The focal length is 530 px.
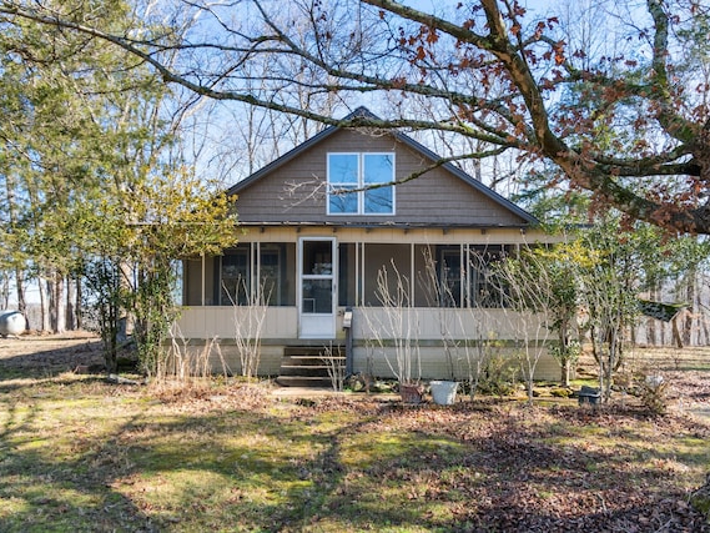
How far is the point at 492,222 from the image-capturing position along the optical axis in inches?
529

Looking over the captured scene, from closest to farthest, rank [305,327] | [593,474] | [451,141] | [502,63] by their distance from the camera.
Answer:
[502,63] → [593,474] → [305,327] → [451,141]

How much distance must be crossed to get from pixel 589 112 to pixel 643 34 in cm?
75

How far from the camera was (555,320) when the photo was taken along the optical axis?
33.1ft

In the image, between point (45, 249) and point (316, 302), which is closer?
point (45, 249)

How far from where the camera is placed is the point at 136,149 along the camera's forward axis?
13881mm

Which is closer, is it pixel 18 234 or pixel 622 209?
pixel 622 209

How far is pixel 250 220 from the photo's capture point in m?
13.7

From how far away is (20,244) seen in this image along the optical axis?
10712mm

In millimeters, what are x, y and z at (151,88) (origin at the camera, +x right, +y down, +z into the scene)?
(-3066, -2691, 8080)

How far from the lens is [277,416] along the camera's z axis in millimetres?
8138

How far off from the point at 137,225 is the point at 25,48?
11.3ft

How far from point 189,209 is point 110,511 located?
267 inches

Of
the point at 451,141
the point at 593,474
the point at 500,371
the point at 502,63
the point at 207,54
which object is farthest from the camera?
the point at 451,141

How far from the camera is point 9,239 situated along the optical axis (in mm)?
10730

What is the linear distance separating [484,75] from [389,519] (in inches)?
144

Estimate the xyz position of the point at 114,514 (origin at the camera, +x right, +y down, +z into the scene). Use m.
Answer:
(-2.02, 2.09, 4.51)

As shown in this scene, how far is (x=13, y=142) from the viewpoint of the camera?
9125 millimetres

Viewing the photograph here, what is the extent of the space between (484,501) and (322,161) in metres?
10.6

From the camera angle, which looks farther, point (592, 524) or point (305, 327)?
point (305, 327)

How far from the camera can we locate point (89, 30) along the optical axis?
4724 mm

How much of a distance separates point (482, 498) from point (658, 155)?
128 inches

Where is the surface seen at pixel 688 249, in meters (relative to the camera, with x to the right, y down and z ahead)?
(7.28, -0.38, 11.59)
